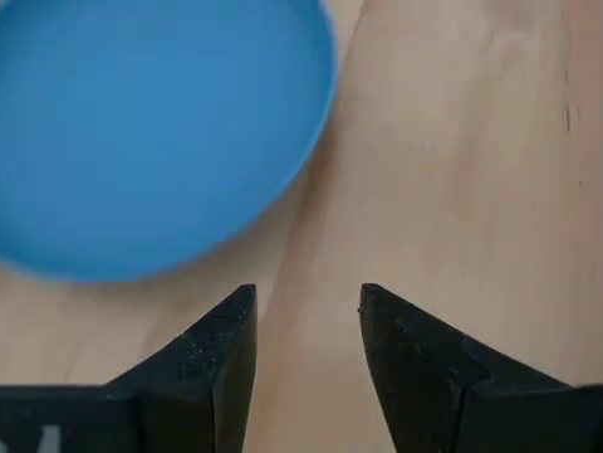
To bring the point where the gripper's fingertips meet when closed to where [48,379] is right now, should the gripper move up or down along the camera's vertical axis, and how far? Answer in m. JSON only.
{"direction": "down", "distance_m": 0.048}

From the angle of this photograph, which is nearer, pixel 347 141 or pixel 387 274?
pixel 387 274

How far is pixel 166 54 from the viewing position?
222 millimetres

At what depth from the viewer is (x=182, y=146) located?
0.20 meters

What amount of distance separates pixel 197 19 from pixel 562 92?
0.19 m

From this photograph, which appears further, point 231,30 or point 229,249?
point 231,30

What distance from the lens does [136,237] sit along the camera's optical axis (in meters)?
0.18

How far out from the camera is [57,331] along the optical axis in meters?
0.18

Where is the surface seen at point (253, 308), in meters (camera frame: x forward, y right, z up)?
(0.090, -0.011, -0.018)

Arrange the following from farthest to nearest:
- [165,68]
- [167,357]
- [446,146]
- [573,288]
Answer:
[165,68], [446,146], [573,288], [167,357]

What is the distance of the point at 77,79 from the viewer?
8.70 inches

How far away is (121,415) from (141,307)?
0.513 feet

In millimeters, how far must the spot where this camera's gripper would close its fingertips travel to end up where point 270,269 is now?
72

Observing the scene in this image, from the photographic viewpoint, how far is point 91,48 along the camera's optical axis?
227 millimetres

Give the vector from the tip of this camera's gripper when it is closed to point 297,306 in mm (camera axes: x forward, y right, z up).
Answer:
(63, -6, -15)

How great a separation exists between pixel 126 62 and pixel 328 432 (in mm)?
214

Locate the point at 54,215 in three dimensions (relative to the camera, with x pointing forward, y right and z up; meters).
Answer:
(0.186, -0.118, 0.005)

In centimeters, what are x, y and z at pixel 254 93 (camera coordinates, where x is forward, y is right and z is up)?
(20.6, -2.4, 6.7)

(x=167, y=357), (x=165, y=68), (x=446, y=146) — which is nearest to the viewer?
(x=167, y=357)

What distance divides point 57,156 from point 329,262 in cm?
15.0

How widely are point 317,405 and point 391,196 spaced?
9.4 centimetres

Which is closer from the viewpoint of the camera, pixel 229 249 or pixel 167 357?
pixel 167 357

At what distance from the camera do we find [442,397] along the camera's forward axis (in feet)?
0.22

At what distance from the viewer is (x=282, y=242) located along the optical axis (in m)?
0.18

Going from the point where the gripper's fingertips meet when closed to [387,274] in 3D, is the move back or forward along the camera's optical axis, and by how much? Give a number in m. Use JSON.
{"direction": "forward", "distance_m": 0.065}

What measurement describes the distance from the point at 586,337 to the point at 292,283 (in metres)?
0.12

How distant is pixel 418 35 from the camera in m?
0.22
